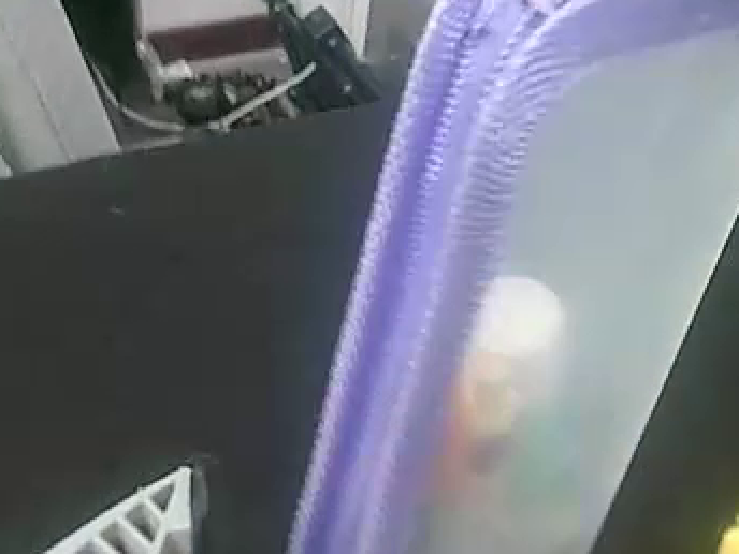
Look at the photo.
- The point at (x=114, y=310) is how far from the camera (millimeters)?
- 409 mm
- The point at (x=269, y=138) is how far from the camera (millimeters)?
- 508 mm
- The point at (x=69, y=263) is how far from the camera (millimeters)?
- 430 mm
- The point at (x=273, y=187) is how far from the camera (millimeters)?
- 477 mm
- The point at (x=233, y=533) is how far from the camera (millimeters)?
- 326 mm
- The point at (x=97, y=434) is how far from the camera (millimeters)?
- 357 mm
